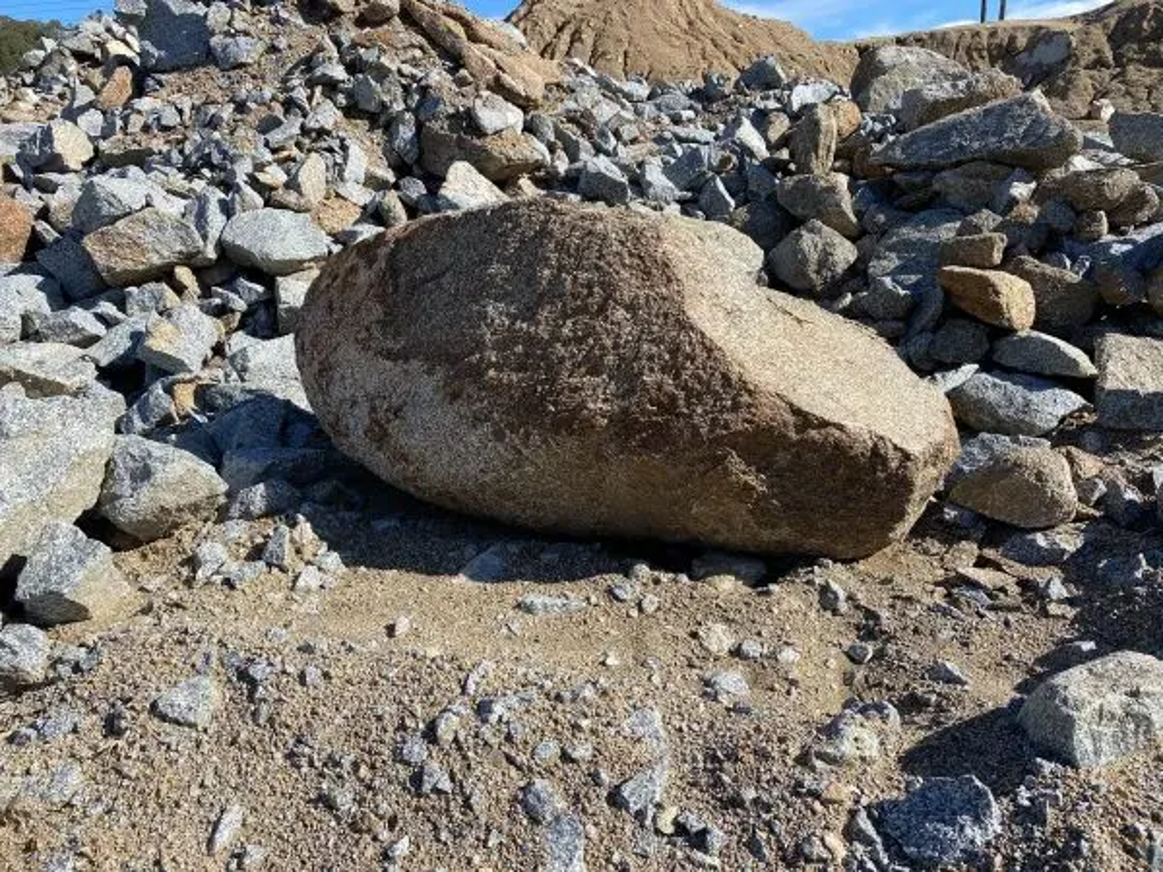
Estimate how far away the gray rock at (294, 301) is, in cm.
591.0
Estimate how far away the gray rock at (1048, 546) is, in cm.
361.5
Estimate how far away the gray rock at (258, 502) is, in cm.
379.9
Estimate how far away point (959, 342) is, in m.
4.879
